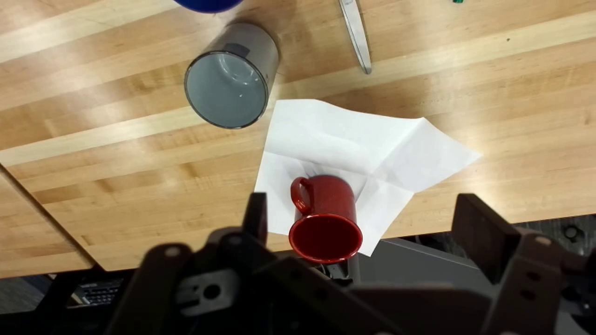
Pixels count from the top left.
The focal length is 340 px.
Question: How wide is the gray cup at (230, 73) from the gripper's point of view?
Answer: Approximately 68 mm.

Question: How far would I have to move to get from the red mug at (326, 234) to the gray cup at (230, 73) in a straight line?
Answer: Approximately 264 mm.

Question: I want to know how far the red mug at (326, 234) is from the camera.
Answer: Approximately 466 mm.

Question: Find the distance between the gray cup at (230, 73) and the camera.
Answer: Approximately 289 mm.

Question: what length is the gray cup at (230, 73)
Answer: Approximately 105 mm.

